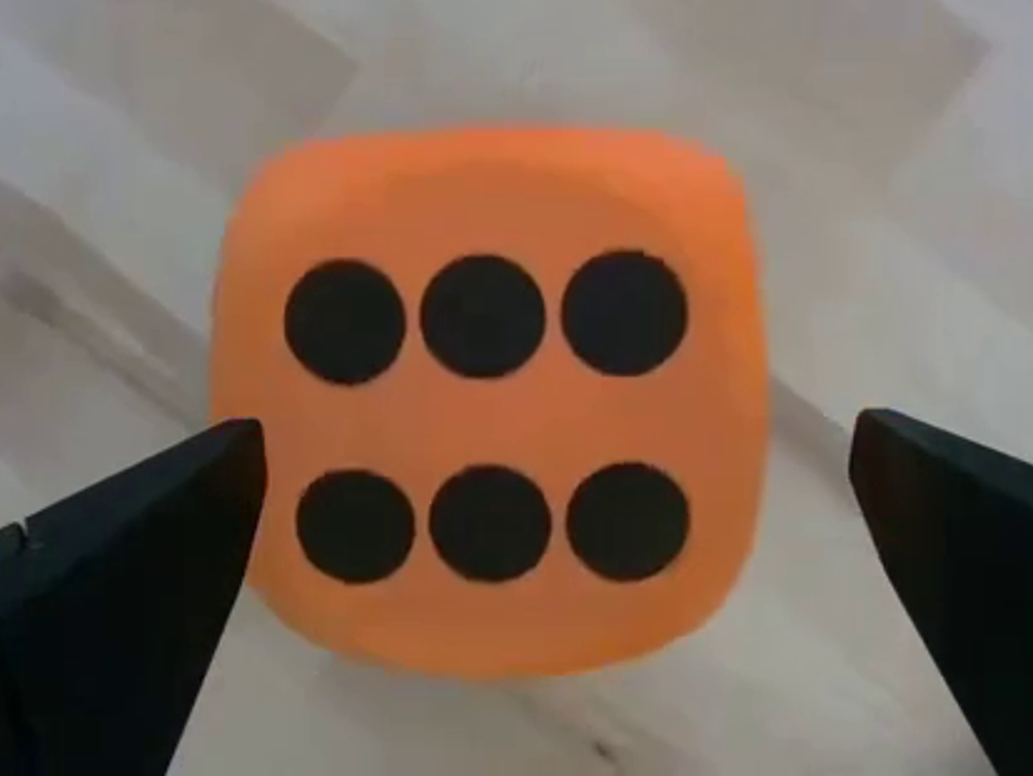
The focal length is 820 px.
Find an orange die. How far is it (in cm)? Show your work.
Position in the image: (490, 353)
Opposite edges: (491, 130), (491, 674)
Size in pixels = 674 - 130 = 544 px
True size ≈ 7.5 cm
Distance from the camera = focal length · true size / size in pixels = 820 · 7.5 / 544 = 11.3 cm
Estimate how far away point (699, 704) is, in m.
0.195
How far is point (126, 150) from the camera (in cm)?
19.1
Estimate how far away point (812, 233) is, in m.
0.183
